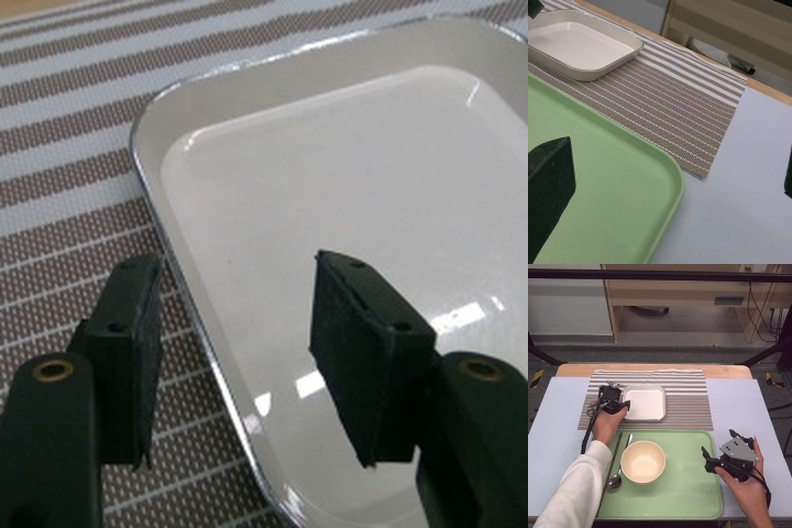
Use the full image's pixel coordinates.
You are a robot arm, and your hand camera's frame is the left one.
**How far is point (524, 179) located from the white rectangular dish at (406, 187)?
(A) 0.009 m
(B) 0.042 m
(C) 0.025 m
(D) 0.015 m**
(B)

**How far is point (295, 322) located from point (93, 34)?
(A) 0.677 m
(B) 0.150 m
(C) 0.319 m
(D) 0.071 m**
(B)

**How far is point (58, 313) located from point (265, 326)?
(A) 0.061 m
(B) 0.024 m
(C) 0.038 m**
(A)

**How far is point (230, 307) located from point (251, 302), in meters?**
0.007 m

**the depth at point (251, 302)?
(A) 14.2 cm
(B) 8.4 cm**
(A)

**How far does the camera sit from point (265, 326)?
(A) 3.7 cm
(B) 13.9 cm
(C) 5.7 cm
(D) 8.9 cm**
(B)

